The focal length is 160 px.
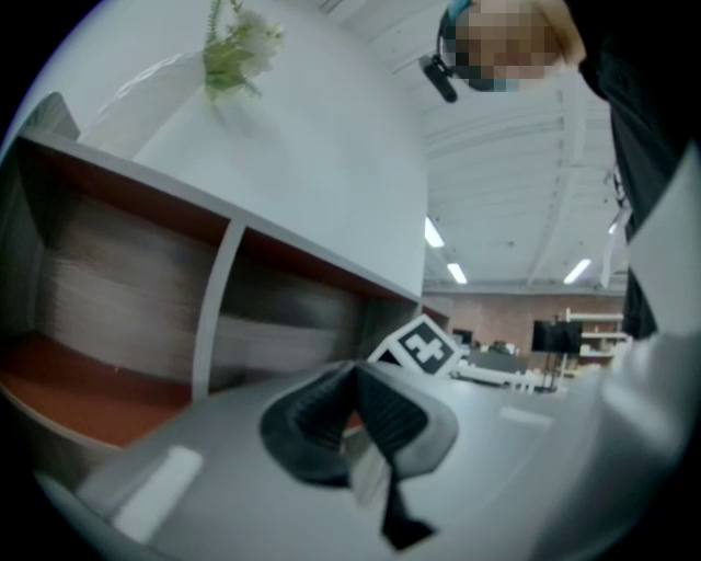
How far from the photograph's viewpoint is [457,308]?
459.8cm

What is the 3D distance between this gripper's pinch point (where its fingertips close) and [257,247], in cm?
14.6

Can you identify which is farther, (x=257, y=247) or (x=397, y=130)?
(x=397, y=130)

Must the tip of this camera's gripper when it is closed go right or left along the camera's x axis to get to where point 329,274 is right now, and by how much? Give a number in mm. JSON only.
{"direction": "left", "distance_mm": 39}

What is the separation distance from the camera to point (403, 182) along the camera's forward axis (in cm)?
56.8

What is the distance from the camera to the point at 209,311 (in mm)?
91

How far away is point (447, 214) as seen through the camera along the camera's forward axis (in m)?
2.177

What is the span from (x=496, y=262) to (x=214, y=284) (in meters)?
4.426

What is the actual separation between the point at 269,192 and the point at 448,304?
0.546 meters

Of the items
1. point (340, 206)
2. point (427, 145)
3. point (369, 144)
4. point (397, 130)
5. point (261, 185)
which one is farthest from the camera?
point (427, 145)

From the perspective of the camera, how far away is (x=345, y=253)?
1.165 ft

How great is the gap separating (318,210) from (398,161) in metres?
0.480

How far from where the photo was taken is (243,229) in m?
0.108

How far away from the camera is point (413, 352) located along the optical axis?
0.147m

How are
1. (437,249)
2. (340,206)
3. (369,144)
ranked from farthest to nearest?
(437,249) > (369,144) > (340,206)

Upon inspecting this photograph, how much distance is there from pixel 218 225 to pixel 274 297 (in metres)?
0.159

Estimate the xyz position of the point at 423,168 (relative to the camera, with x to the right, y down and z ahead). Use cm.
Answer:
(38.8, -61.2, 75.3)

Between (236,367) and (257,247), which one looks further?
(236,367)

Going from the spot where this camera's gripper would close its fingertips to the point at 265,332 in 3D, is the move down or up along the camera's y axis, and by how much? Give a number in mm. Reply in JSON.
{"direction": "down", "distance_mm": 30}

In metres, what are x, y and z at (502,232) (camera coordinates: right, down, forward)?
(2.471, -0.789, 2.103)

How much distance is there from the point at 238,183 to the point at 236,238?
180 millimetres

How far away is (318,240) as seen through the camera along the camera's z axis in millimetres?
307

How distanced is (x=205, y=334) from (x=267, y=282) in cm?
16.7

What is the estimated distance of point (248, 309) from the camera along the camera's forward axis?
8.89 inches

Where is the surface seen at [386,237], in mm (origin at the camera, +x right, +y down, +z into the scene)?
(100, -127, 468)

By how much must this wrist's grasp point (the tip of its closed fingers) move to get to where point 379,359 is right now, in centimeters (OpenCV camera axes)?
(2.1, 3.0, 5.2)

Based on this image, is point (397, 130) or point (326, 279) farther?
point (397, 130)
